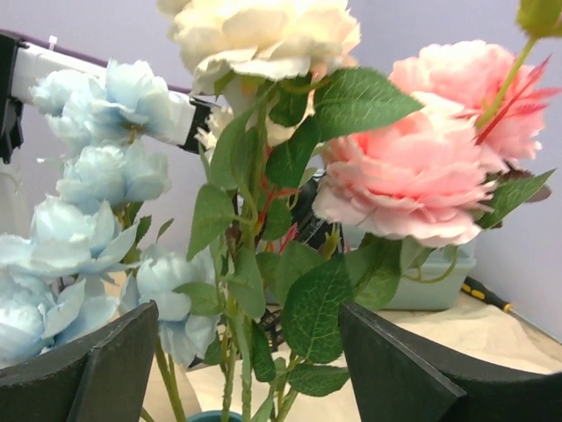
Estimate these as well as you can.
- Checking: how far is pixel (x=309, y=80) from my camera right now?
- 15 cm
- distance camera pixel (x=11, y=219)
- 41 cm
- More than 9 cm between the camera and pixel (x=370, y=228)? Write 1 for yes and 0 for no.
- 1
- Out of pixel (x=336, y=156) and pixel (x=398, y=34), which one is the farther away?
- pixel (x=398, y=34)
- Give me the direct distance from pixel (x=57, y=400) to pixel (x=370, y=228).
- 11 cm
